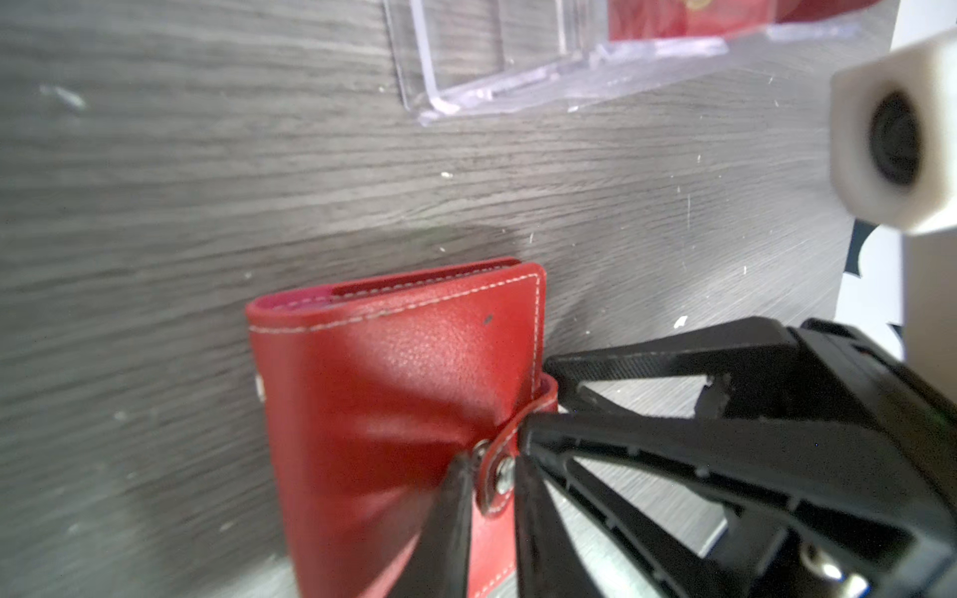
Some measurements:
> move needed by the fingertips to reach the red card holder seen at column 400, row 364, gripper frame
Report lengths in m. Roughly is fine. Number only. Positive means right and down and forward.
-0.02, -0.04, 0.00
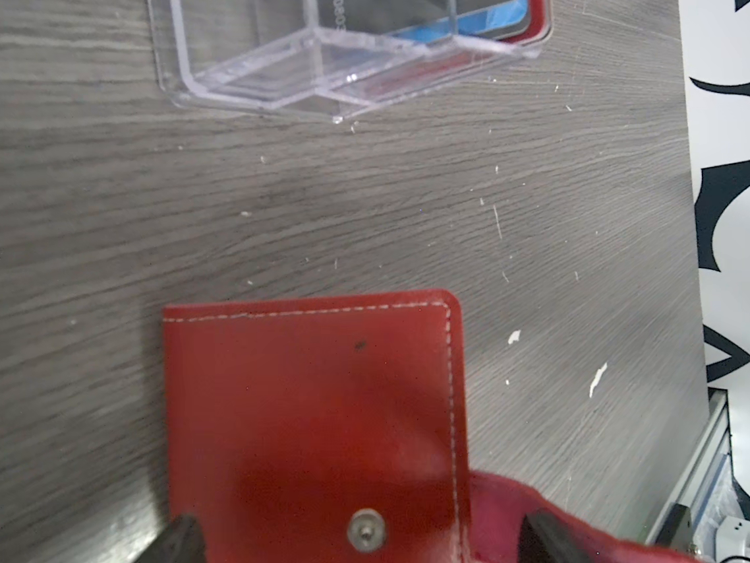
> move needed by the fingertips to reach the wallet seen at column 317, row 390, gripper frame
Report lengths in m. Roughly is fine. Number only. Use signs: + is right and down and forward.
-0.01, -0.02, 0.02
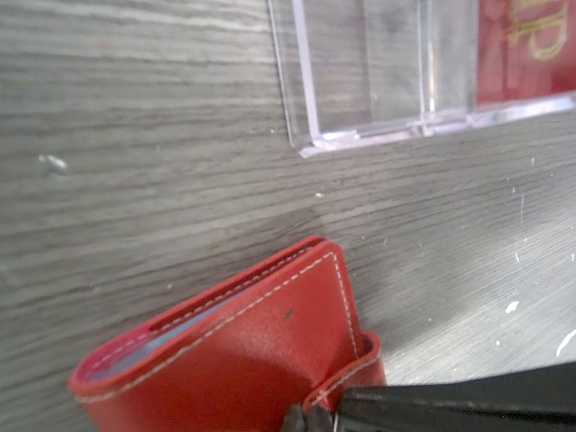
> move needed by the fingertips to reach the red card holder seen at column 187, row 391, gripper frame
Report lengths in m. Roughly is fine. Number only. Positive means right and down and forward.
-0.03, -0.03, -0.01
